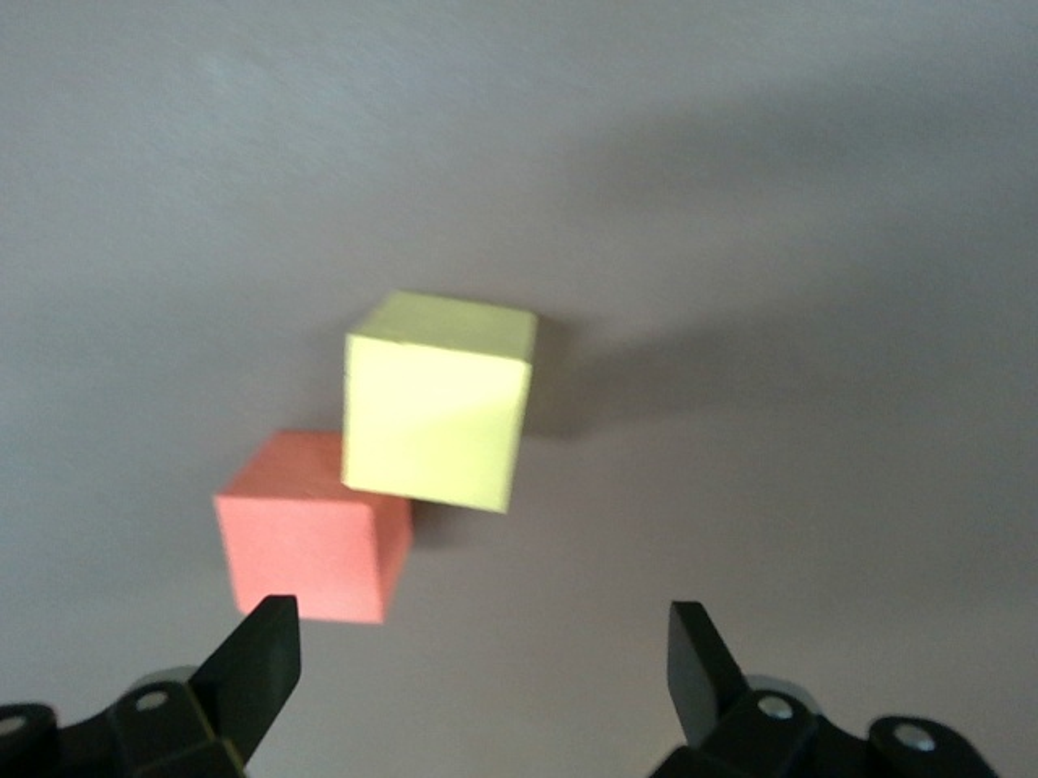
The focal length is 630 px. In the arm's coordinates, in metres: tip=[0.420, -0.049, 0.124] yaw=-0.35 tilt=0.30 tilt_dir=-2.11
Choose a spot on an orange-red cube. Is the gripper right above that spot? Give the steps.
Orange-red cube: at (312, 524)
Going straight down, the gripper lands at: (506, 495)
Gap right in the picture ≈ -0.078 m
Gap up in the picture ≈ -0.018 m
Picture right, in the arm's axes = (cos(yaw), sin(yaw)) = (cos(-0.35), sin(-0.35)) = (0.939, -0.343)
Picture up, in the arm's axes = (-sin(yaw), cos(yaw)) = (0.343, 0.939)
Move = gap right × picture right + gap up × picture up = -0.078 × (0.939, -0.343) + (-0.018) × (0.343, 0.939) = (-0.079, 0.010) m
Target = tip + move = (0.420, -0.049) + (-0.079, 0.010) = (0.341, -0.039) m
Distance to move = √((-0.079)² + 0.010²) = 0.080 m
Lined up (within 0.02 m)? 0.080 ≥ 0.02, so no
